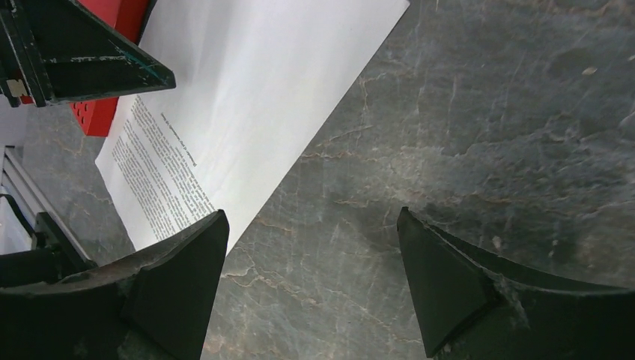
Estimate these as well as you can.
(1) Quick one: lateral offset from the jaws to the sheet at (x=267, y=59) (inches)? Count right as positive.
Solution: -1.2
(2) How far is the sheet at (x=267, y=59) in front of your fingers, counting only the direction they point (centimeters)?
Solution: 11.4
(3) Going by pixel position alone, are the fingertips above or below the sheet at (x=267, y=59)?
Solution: below
